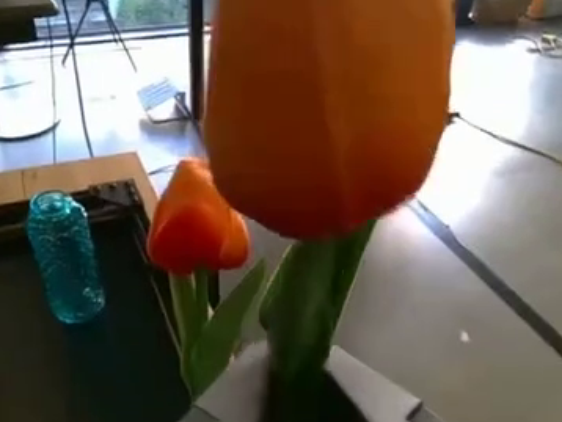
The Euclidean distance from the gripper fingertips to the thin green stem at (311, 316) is 1.0 in.
